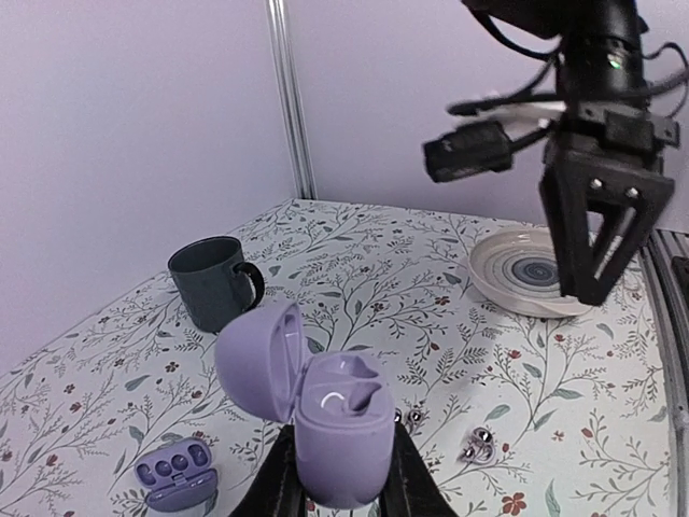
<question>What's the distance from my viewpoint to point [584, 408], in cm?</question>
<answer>Somewhere near 24.1 centimetres.</answer>
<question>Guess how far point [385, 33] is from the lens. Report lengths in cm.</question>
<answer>Approximately 59.4 centimetres.</answer>
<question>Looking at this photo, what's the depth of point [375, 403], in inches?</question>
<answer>Looks like 2.8 inches.</answer>
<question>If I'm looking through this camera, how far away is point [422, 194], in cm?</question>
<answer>Roughly 71.4 centimetres.</answer>
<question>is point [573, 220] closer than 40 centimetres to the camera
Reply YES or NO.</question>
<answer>YES</answer>
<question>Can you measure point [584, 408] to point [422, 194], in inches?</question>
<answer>~21.1 inches</answer>
